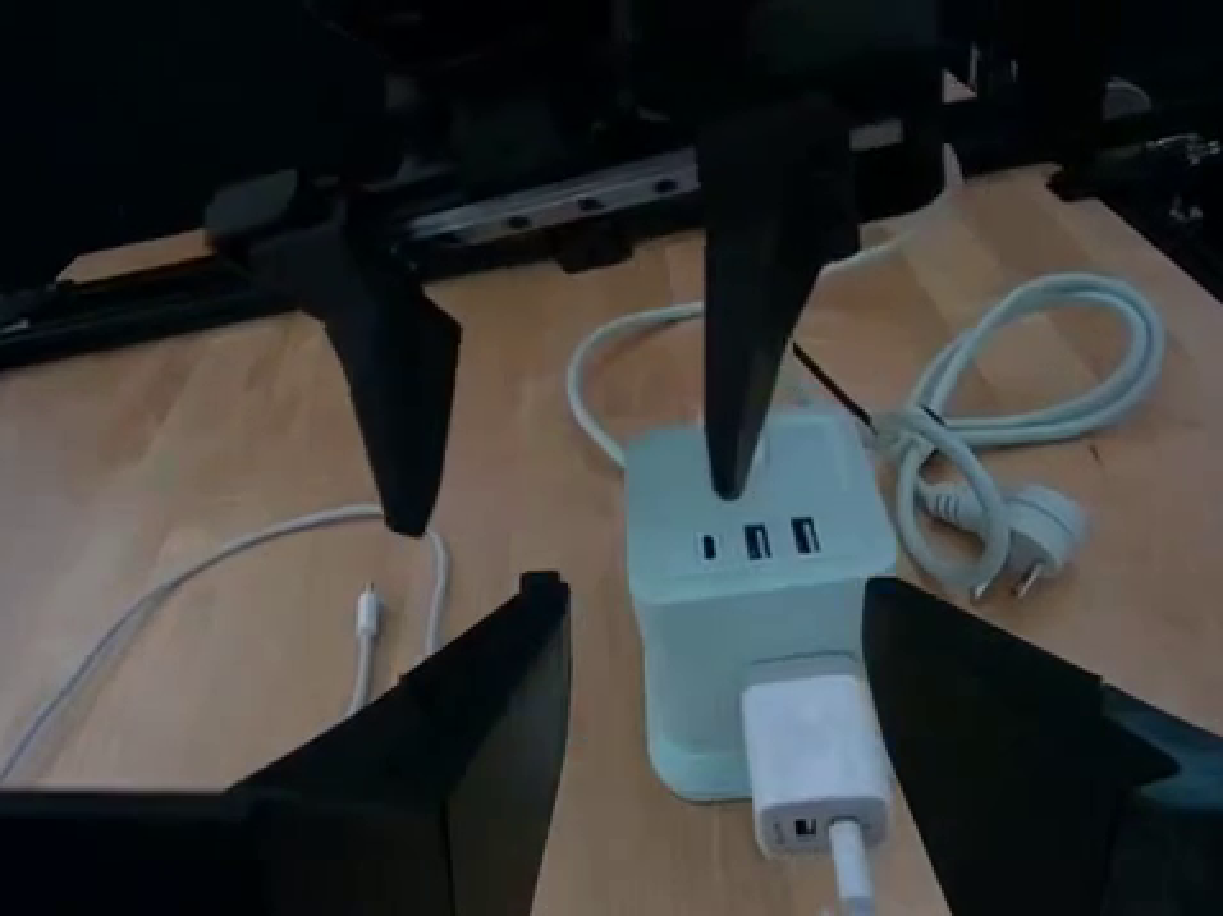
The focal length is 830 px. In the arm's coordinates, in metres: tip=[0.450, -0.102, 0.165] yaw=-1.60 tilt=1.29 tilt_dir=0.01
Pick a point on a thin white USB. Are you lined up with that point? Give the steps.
Thin white USB: pixel (367, 615)
Where the gripper would land, going straight down: below the picture
Error right in the picture ~ -0.142 m
Error up in the picture ~ 0.155 m
Picture right, in the arm's axes = (cos(yaw), sin(yaw)) = (cos(-1.60), sin(-1.60)) = (-0.029, -1.000)
Picture up, in the arm's axes = (-sin(yaw), cos(yaw)) = (1.000, -0.029)
Move = error right * picture right + error up * picture up = -0.142 * (-0.029, -1.000) + 0.155 * (1.000, -0.029) = (0.159, 0.138) m
Target = tip + move = (0.450, -0.102) + (0.159, 0.138) = (0.609, 0.036) m
Distance to move = sqrt(0.159**2 + 0.138**2) = 0.211 m
Lined up (within 0.02 m)? 0.211 >= 0.02, so no
